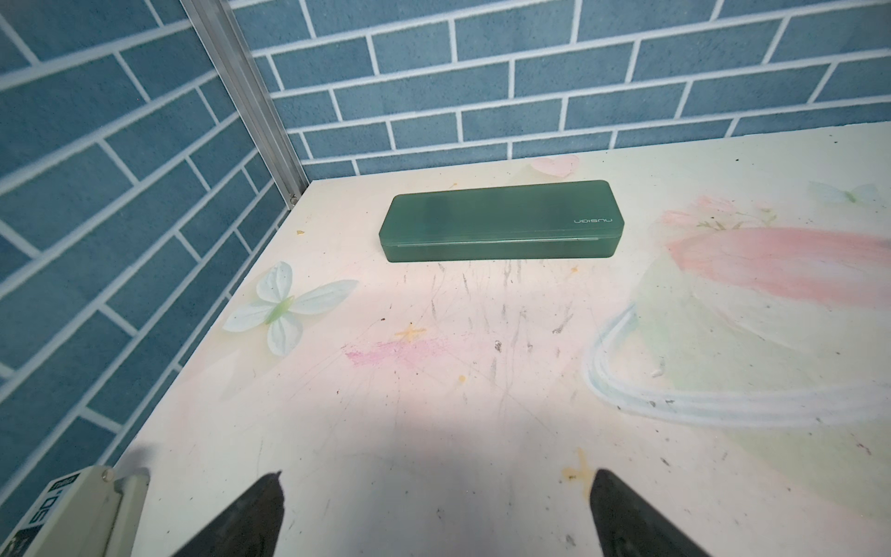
Which way should I jog the tool to line it up with the dark green case near (x=502, y=219), left or right? Reply in plain English.
Answer:
To bring the tool in line with the dark green case near (x=502, y=219), nudge it right.
Please estimate the fingertips' distance from the cream block near (x=73, y=516). Reply in plain English.
Answer:
The straight-line distance between the gripper tips and the cream block near (x=73, y=516) is 19.6 centimeters.
how much further forward from the fingertips to the dark green case near (x=502, y=219)
Reply in plain English.
Answer:
Along where the gripper points, the separation between its tips and the dark green case near (x=502, y=219) is 20.3 centimeters.
